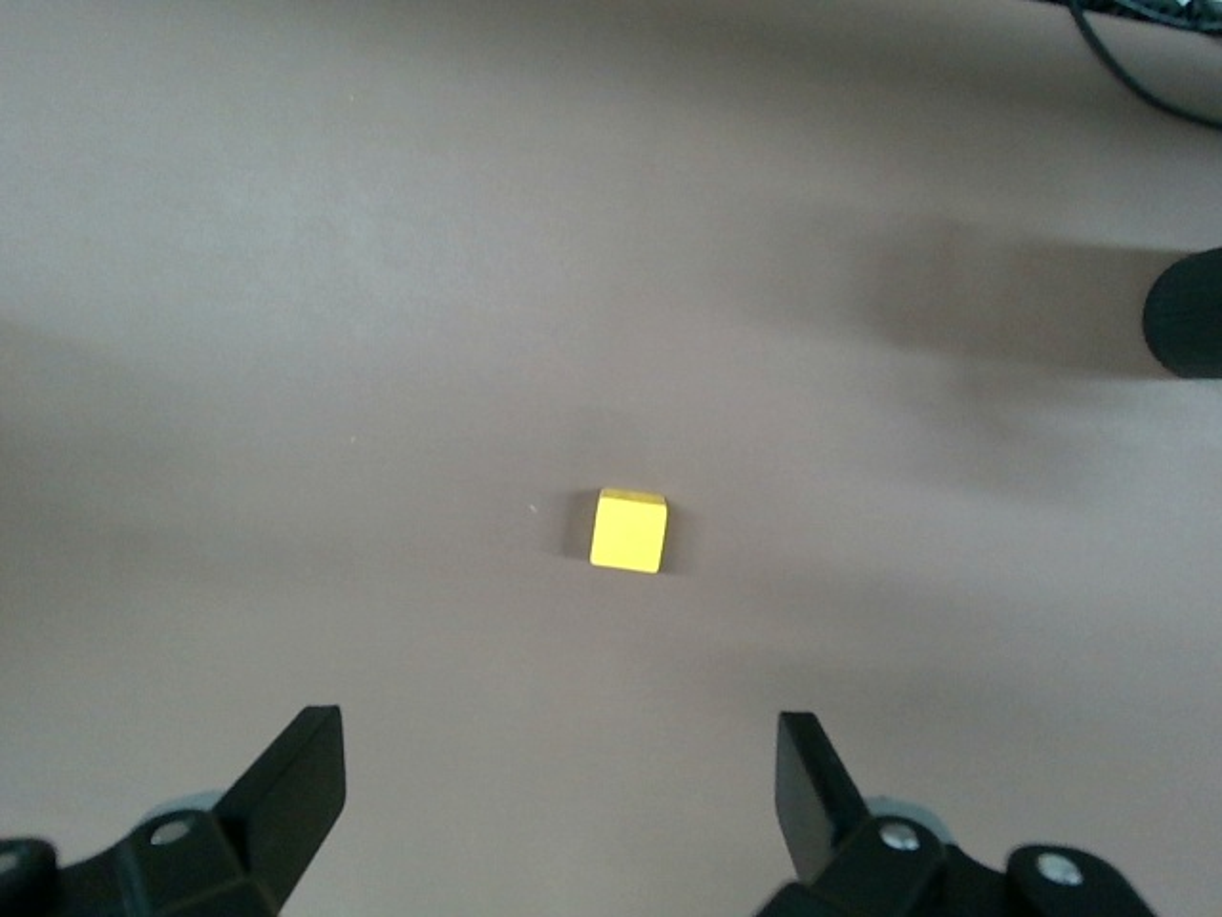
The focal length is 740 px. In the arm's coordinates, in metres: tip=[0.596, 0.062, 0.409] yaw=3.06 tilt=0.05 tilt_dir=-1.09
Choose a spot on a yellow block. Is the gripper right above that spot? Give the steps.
Yellow block: at (631, 520)
Where the gripper would land: (608, 505)
Error right in the image: about 0.016 m
Error up in the image: about -0.011 m
Image right, in the arm's axes = (cos(yaw), sin(yaw)) = (cos(3.06), sin(3.06)) = (-0.997, 0.082)
Image up, in the arm's axes = (-sin(yaw), cos(yaw)) = (-0.082, -0.997)
Move = error right * image right + error up * image up = 0.016 * (-0.997, 0.082) + (-0.011) * (-0.082, -0.997) = (-0.015, 0.012) m
Target = tip + move = (0.596, 0.062) + (-0.015, 0.012) = (0.581, 0.074) m
Distance to move = sqrt((-0.015)^2 + 0.012^2) = 0.019 m
Lined up (within 0.02 m)? 0.019 < 0.02, so yes
